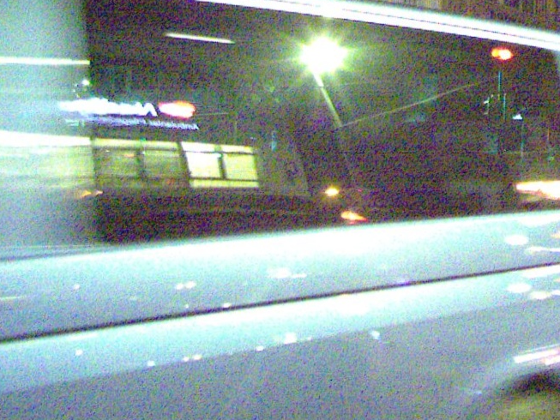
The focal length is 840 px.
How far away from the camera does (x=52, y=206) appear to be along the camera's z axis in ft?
7.18

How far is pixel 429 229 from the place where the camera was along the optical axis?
2443 millimetres

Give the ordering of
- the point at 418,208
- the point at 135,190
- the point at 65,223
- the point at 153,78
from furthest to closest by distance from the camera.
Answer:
1. the point at 418,208
2. the point at 65,223
3. the point at 153,78
4. the point at 135,190

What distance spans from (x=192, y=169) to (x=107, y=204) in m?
0.22

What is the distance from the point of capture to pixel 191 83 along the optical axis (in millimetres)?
2097

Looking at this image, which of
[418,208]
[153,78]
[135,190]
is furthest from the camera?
[418,208]

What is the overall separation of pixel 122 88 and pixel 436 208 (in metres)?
1.00

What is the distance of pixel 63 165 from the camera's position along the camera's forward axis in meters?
2.16

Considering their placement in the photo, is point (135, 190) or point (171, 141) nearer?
point (135, 190)

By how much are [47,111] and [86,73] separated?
0.57ft

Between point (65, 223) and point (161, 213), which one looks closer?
point (161, 213)

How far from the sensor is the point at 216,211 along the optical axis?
82.7 inches

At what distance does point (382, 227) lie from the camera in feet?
7.75

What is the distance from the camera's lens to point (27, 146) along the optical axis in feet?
6.92

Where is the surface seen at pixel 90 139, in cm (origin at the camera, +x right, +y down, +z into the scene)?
(-49, -18, 223)

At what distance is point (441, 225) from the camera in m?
2.52

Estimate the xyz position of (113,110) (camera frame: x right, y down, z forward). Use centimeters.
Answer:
(-42, -24, 216)

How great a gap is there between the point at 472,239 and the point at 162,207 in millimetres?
1046

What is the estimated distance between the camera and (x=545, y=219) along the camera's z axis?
278 centimetres

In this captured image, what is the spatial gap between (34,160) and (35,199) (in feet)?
0.30

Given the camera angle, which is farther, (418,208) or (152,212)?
(418,208)

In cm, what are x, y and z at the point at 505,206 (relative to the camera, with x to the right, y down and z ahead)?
(76, -1, 281)

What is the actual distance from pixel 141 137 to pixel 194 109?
0.54 feet
